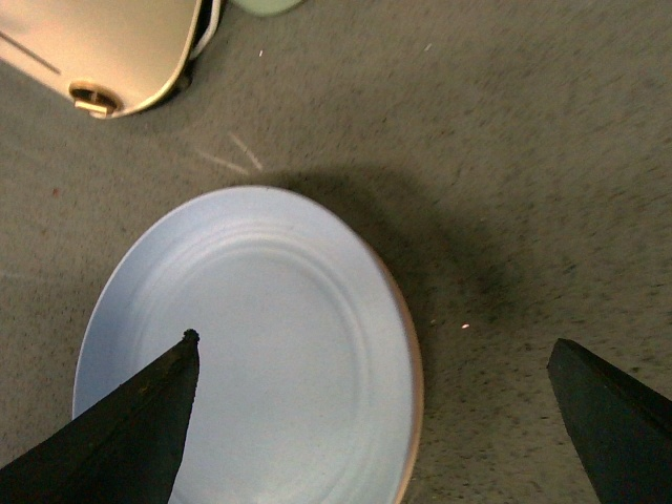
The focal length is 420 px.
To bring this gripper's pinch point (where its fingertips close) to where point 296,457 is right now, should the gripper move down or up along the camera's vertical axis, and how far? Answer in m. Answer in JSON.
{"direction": "down", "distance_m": 0.086}

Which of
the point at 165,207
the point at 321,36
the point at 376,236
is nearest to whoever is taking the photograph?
the point at 376,236

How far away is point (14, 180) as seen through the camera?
447 mm

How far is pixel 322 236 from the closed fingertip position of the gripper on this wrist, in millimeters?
135

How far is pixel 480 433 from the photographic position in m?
0.205

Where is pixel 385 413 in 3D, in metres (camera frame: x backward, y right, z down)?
(-0.201, 0.024, 0.075)

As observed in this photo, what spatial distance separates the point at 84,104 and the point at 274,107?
0.163 metres

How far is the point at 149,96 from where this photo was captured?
0.344m

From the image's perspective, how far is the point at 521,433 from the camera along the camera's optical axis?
0.649 feet

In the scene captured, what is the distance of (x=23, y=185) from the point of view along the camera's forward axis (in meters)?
0.436

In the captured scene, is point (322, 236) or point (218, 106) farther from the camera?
point (218, 106)

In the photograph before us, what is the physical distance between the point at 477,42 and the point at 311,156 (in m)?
0.127

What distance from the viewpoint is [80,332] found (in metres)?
0.346

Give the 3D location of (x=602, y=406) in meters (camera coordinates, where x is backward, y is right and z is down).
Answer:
(-0.083, 0.053, 0.030)

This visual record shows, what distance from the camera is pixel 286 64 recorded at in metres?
0.321

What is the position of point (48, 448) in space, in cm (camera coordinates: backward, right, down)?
(-6.3, -4.4, 2.9)

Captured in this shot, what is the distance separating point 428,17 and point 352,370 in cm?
23.4

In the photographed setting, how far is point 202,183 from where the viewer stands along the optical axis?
329 mm

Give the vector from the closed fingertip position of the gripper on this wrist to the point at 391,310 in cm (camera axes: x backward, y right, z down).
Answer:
(-10.1, 1.8, 0.3)

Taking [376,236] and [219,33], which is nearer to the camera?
[376,236]

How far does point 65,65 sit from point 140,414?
1.097 feet

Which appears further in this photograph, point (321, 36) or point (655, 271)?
point (321, 36)

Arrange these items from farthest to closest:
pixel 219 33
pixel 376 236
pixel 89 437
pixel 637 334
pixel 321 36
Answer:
pixel 219 33
pixel 321 36
pixel 376 236
pixel 637 334
pixel 89 437

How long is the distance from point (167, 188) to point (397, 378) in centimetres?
25.0

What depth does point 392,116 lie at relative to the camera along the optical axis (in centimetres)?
27.1

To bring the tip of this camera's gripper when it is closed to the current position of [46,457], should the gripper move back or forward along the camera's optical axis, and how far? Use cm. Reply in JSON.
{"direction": "back", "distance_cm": 3.9}

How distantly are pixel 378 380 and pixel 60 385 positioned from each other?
0.932 ft
